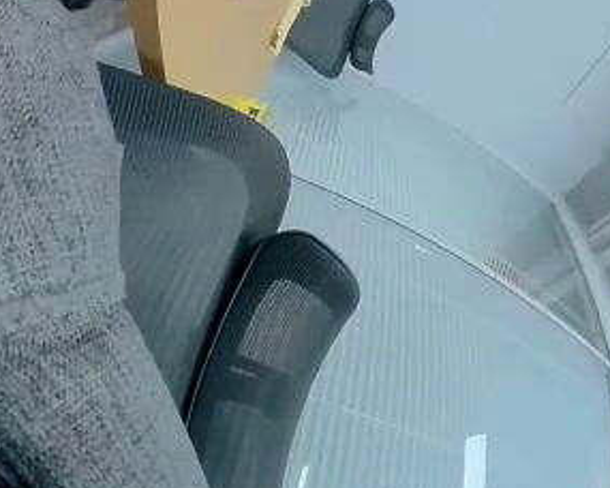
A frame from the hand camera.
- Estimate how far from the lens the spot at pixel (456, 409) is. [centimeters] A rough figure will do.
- 62cm
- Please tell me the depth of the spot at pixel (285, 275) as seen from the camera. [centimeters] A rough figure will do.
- 34cm
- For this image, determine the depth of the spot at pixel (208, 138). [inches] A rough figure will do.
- 12in
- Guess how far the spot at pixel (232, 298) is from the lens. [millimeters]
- 320mm
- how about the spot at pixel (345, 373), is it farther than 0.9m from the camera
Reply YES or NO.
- NO
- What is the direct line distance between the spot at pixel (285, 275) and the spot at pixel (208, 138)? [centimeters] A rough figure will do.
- 15cm
